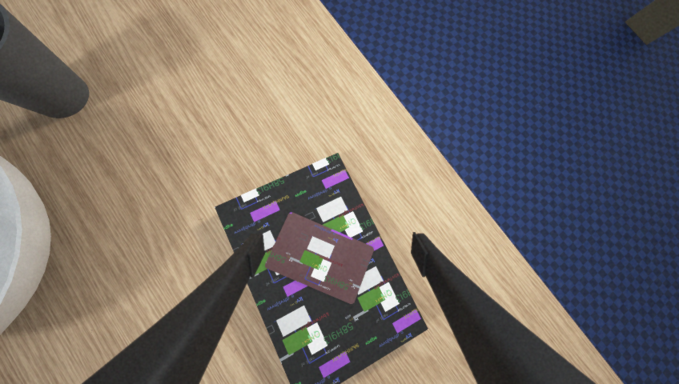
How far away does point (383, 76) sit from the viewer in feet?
4.231

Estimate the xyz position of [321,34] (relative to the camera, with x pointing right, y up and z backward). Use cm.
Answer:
(-2.1, 18.0, -29.8)

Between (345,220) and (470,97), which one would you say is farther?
(470,97)

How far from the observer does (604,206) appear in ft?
4.187

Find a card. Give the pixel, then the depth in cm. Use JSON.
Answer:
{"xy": [319, 258], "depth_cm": 23.5}

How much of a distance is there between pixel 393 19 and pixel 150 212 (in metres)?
1.524

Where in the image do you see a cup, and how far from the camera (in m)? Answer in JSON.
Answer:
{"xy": [36, 74], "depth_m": 0.203}

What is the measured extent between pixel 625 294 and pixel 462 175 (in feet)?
3.024

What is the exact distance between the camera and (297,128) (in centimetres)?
27.3

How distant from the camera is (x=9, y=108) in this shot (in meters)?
0.246

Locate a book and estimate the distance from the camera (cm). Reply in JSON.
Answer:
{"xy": [309, 314], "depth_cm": 22.5}

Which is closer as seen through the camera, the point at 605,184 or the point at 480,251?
the point at 480,251

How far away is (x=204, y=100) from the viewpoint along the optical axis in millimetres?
268

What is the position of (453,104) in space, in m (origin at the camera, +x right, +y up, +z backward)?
(0.571, 0.439, -1.300)

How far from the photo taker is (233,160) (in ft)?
0.849

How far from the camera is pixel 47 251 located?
197 millimetres

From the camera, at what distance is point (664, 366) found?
1151 mm

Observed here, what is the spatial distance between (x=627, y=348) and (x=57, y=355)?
185.9 cm

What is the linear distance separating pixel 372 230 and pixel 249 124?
16.5 cm

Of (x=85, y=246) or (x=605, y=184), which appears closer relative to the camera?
(x=85, y=246)
